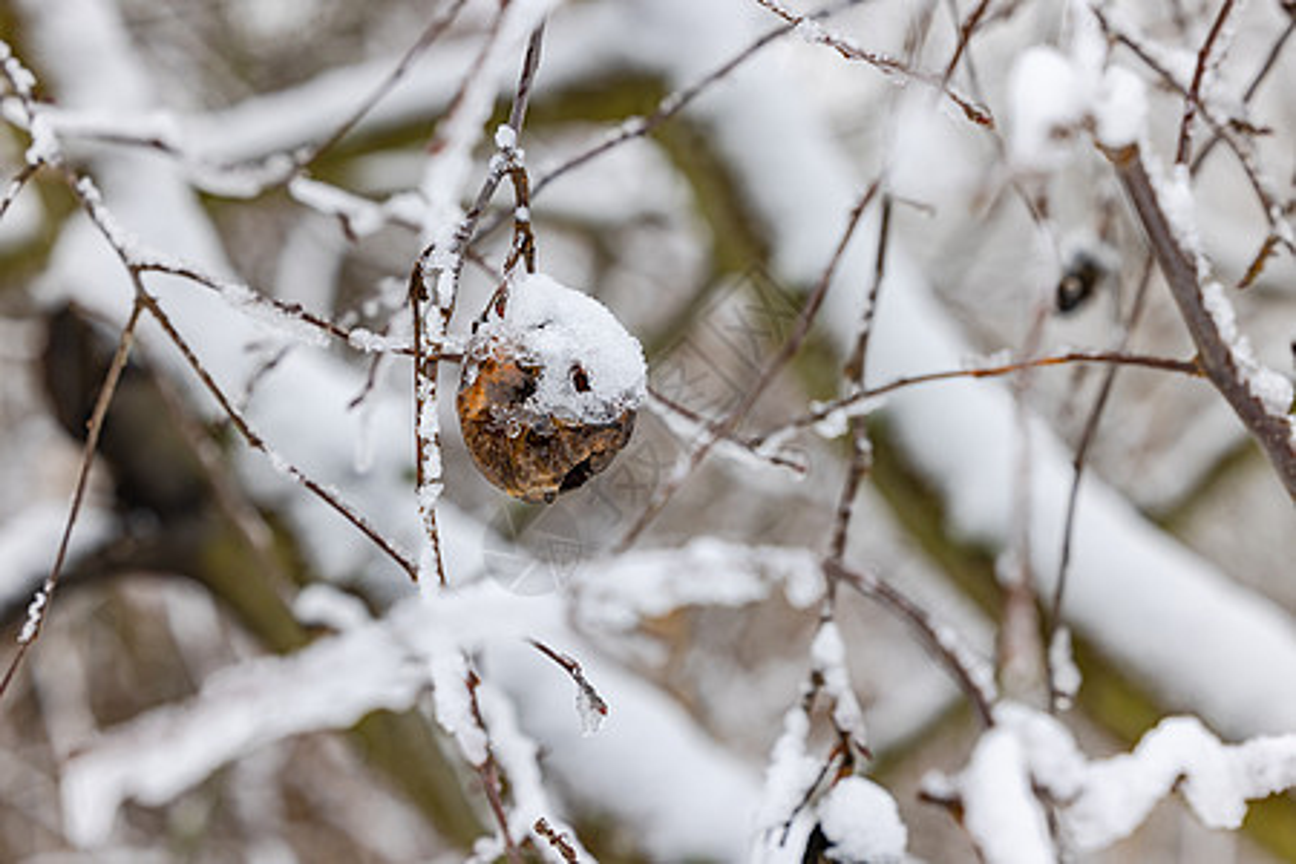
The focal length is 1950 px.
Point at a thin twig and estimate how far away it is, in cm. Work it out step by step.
Location: (444, 295)
Opposite edges: (439, 577), (502, 7)
Size in the image = √((502 − 439)² + (577 − 7)²) = 573 px
Real size ≈ 15.4 cm
Distance from the camera = focal length × real size ÷ size in the image = 1950 × 15.4 ÷ 573 = 52.4 cm
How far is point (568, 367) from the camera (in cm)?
54.1
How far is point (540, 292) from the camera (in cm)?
54.0
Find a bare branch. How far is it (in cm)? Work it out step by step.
Location: (756, 387)
Opposite edges: (626, 548), (876, 182)
Size in the image = √((876 − 626)² + (548 − 182)²) = 443 px
Real size ≈ 15.5 cm
Distance from the camera = focal length × real size ÷ size in the image = 1950 × 15.5 ÷ 443 = 68.2 cm
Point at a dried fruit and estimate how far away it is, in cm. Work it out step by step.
Location: (548, 390)
Opposite edges: (534, 502), (557, 283)
Size in the image = √((557 − 534)² + (502 − 283)²) = 220 px
Real size ≈ 6.1 cm
Distance from the camera = focal length × real size ÷ size in the image = 1950 × 6.1 ÷ 220 = 54.1 cm
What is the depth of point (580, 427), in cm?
54.1
